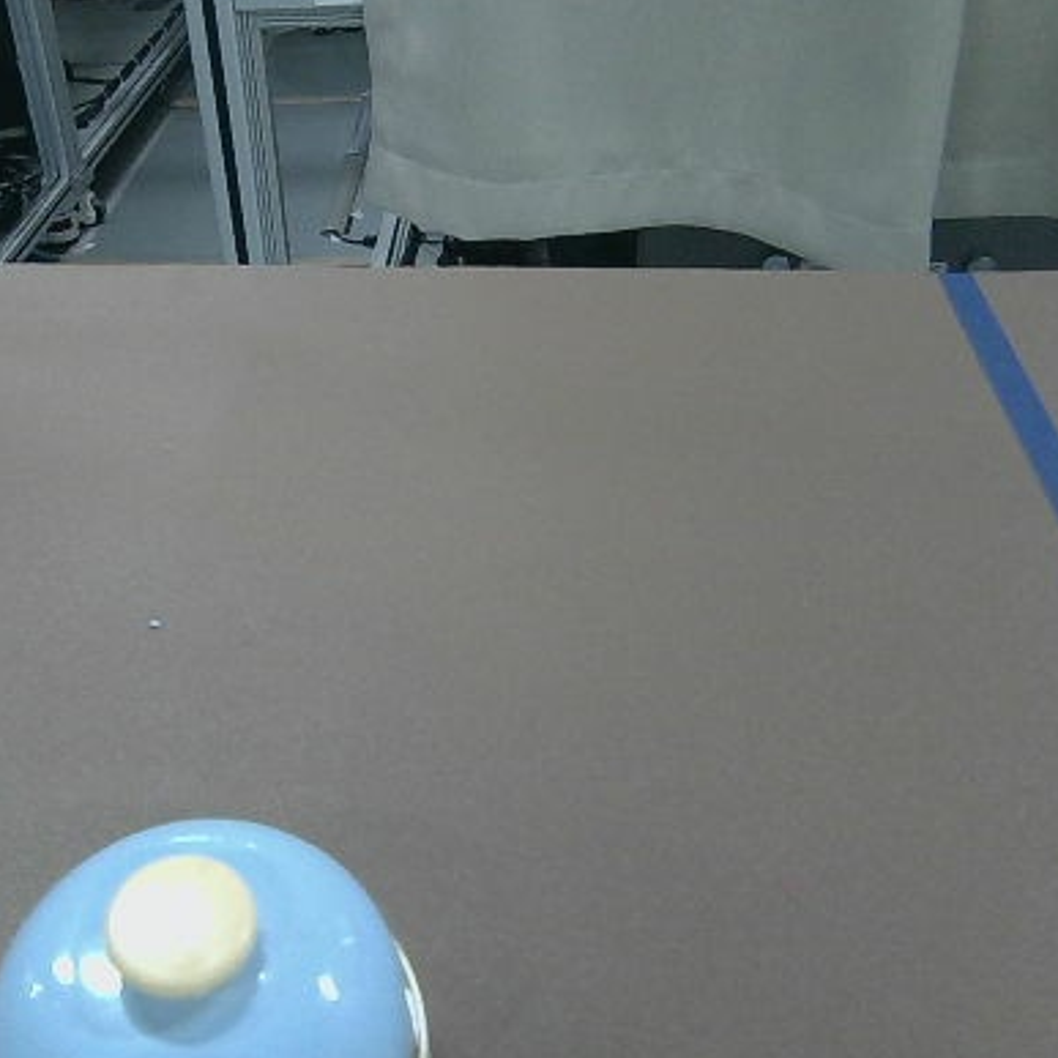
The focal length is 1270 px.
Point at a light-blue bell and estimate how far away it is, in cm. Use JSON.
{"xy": [209, 941], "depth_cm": 16.5}
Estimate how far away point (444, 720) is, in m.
0.25
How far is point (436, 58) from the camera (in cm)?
93.9
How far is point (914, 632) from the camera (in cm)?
26.3
